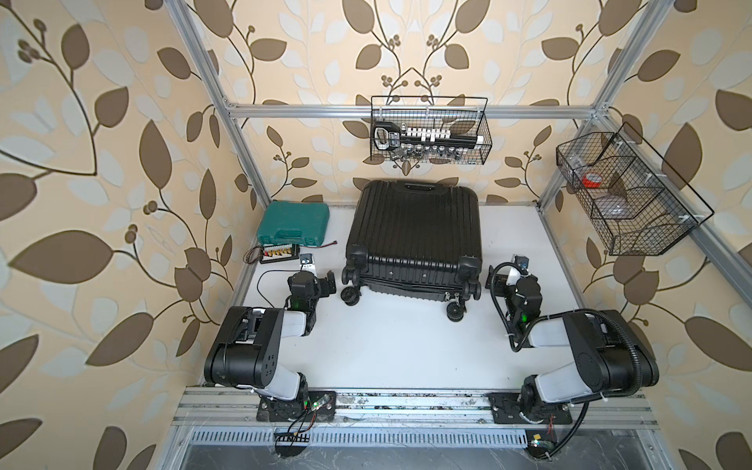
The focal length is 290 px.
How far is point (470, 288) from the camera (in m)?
0.784
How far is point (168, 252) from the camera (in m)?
0.729
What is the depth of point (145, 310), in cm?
65.9
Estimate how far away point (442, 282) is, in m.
0.834
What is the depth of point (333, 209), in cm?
122.3
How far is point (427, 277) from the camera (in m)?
0.823
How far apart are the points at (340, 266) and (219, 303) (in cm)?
41.0
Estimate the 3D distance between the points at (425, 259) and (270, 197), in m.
0.800
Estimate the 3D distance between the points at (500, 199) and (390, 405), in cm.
91.8
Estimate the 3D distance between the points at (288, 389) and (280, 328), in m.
0.201
